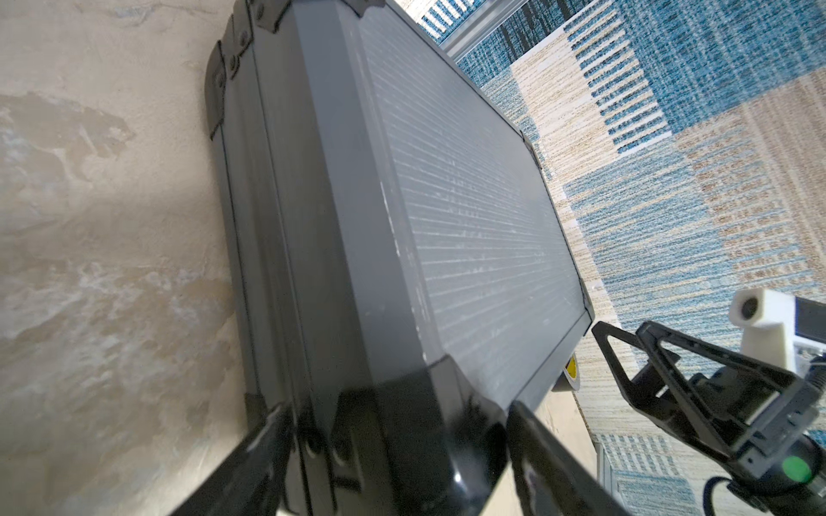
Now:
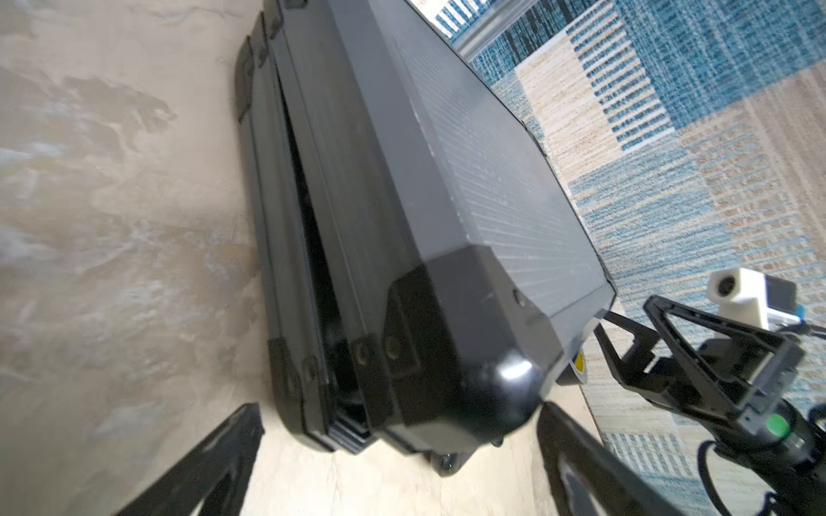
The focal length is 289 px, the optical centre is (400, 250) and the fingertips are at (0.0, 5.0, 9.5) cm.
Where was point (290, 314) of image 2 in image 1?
[268, 365]
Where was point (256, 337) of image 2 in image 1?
[232, 387]
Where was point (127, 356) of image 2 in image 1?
[74, 433]
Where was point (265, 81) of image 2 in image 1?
[237, 97]
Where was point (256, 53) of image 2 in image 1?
[227, 63]
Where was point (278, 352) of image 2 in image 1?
[255, 407]
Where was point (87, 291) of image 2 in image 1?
[22, 359]
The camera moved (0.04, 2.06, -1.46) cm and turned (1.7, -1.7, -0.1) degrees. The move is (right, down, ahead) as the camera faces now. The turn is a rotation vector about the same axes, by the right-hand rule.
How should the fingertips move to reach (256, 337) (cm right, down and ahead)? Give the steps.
Match in image 1: (232, 387)
Lens distortion: small
Without the rotation = (232, 387) rotated by (-1.7, 1.7, 0.1) degrees = (241, 395)
Shift in y = 395 - 337 = 58 px
Pixels from centre = 395 - 250 = 145 px
Depth = (focal length · move down - pixels from centre · move ahead) / shift = (289 · 2.06 - 145 · (-1.46)) / 58 = (595.34 - (-211.7)) / 58 = 807.04 / 58 = 13.9 cm
Right of the camera ≈ -6.9 cm
Down from the camera ≈ 3.9 cm
From the fingertips = (right, down, depth) - fingertips = (-6.9, 3.9, 13.9) - (0.0, 5.0, 9.5) = (-6.9, -1.1, 4.4) cm
Is that point where the fingertips would close? no
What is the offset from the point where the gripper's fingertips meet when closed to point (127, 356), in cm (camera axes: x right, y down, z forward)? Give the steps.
Match in image 1: (74, 433)
Lens distortion: small
Without the rotation = (74, 433) rotated by (-1.7, 1.7, 0.1) degrees = (87, 438)
Shift in y = 438 - 356 = 82 px
Pixels from centre = 438 - 250 = 188 px
Depth = (focal length · move down - pixels from centre · move ahead) / shift = (289 · 2.06 - 188 · (-1.46)) / 82 = (595.34 - (-274.48)) / 82 = 869.82 / 82 = 10.6 cm
Right of the camera ≈ -10.0 cm
Down from the camera ≈ 3.7 cm
From the fingertips = (right, down, depth) - fingertips = (-10.0, 3.7, 10.6) - (0.0, 5.0, 9.5) = (-10.0, -1.3, 1.1) cm
Is that point where the fingertips would close? no
